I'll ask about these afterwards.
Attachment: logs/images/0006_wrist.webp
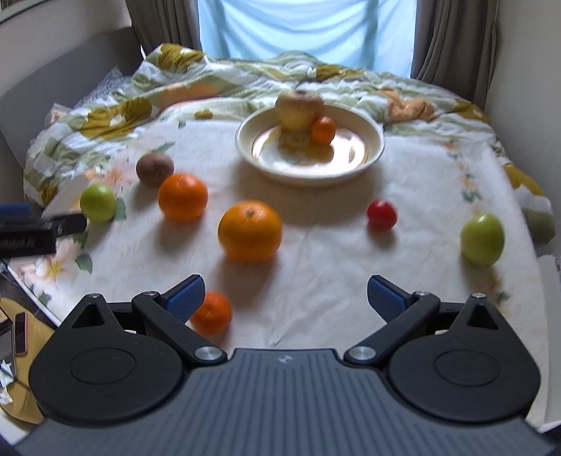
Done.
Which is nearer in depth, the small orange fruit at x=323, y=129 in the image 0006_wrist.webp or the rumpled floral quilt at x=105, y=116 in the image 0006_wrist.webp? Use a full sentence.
Depth-wise, of the small orange fruit at x=323, y=129 in the image 0006_wrist.webp and the rumpled floral quilt at x=105, y=116 in the image 0006_wrist.webp, the nearer is the small orange fruit.
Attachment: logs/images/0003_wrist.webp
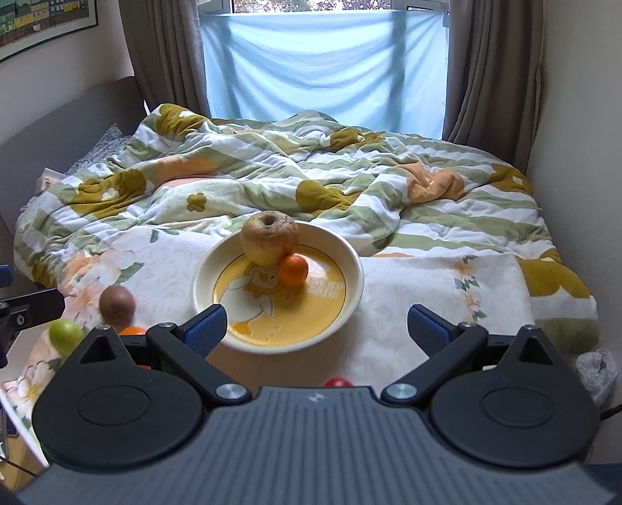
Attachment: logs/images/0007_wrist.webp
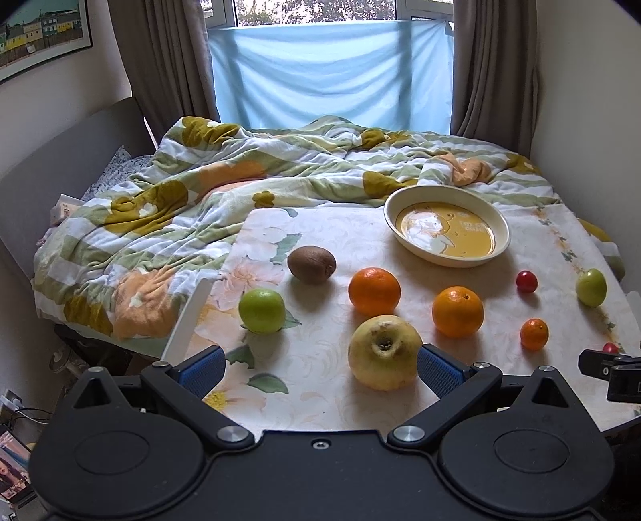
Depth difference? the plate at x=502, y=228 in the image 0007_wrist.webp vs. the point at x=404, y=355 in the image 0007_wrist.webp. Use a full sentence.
The distance from the camera to the plate at x=502, y=228 in the image 0007_wrist.webp minus the distance to the point at x=404, y=355 in the image 0007_wrist.webp comes out to 15.3 cm.
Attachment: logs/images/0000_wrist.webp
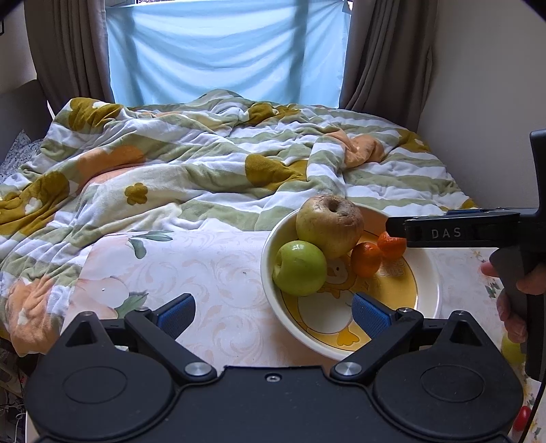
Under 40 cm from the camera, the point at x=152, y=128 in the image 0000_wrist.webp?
No
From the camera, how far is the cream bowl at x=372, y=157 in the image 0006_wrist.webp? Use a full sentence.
From where the picture was taken, the cream bowl at x=372, y=157 in the image 0006_wrist.webp is about 31.0 cm away.
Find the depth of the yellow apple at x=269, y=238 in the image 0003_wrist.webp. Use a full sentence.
The yellow apple at x=269, y=238 in the image 0003_wrist.webp sits 32.7 cm from the camera.
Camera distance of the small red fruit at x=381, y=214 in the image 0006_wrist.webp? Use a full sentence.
The range from the camera to the small red fruit at x=381, y=214 in the image 0006_wrist.webp is 25.0 cm.
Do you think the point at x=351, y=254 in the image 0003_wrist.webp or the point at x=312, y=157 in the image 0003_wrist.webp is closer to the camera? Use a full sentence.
Depth-wise, of the point at x=351, y=254 in the image 0003_wrist.webp and the point at x=312, y=157 in the image 0003_wrist.webp, the nearer is the point at x=351, y=254 in the image 0003_wrist.webp.
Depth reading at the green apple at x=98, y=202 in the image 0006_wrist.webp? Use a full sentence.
Looking through the camera, the green apple at x=98, y=202 in the image 0006_wrist.webp is about 26.3 cm away.
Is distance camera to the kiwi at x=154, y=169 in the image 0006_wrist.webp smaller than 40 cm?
Yes
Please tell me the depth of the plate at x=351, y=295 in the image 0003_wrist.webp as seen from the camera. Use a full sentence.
From the lens, the plate at x=351, y=295 in the image 0003_wrist.webp is about 30.8 cm away.
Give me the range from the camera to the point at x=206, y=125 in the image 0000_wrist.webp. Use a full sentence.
The estimated depth of the point at x=206, y=125 in the image 0000_wrist.webp from the camera is 85.0 cm.
